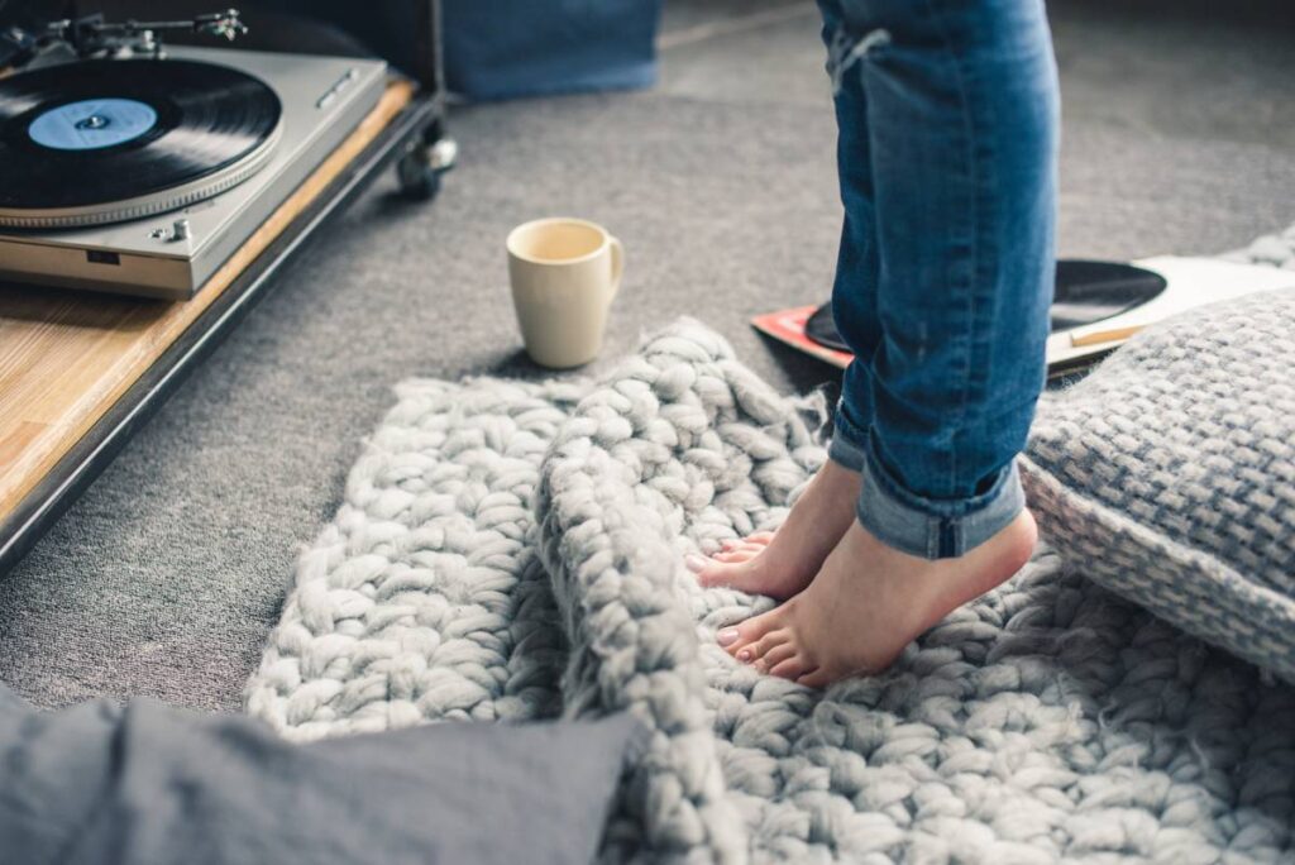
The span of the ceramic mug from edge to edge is 0.3 ft.
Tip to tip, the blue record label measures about 0.3 ft.
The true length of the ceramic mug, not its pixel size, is 0.4 ft.
